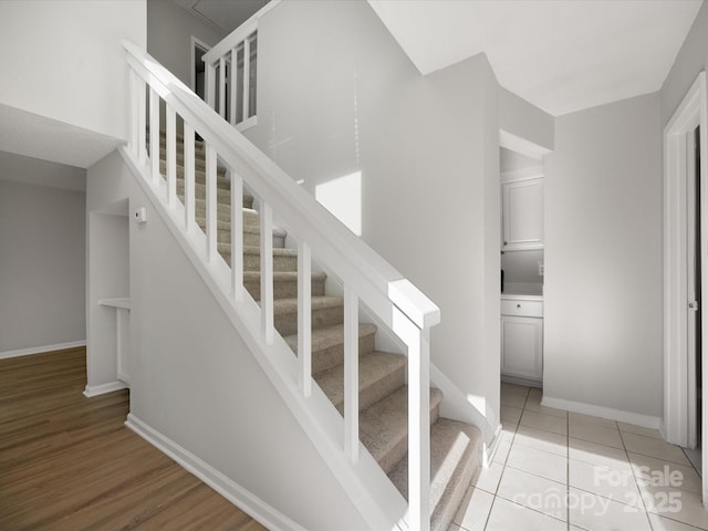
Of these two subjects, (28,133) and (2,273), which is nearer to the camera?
(28,133)

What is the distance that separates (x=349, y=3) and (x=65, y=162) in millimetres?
2496

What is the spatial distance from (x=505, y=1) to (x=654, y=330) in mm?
2290

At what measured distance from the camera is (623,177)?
94.7 inches

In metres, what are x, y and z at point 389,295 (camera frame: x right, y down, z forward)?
(0.11, 0.09, 0.99)

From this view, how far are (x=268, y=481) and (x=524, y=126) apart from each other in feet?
8.75

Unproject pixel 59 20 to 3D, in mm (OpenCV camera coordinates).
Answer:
(-1724, -1433, 1953)

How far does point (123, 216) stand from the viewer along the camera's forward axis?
9.29ft

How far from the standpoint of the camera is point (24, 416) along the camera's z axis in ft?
7.66

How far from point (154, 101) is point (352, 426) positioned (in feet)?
7.04

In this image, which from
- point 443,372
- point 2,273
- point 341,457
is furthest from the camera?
point 2,273

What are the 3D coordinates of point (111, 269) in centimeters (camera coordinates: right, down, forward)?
(-204, 3, 281)

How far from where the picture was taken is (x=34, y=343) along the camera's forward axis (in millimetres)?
4312

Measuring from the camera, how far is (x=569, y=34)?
5.77ft

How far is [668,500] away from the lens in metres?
1.58

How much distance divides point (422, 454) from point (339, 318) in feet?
4.25

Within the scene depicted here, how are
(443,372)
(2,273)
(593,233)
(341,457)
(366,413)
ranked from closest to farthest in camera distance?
(341,457), (366,413), (443,372), (593,233), (2,273)

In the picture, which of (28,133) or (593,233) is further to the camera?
(593,233)

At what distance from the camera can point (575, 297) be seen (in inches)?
102

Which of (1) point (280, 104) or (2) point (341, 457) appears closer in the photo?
(2) point (341, 457)

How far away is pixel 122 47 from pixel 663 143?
12.1ft

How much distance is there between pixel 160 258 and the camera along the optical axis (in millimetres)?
1877

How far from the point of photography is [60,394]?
2.77m
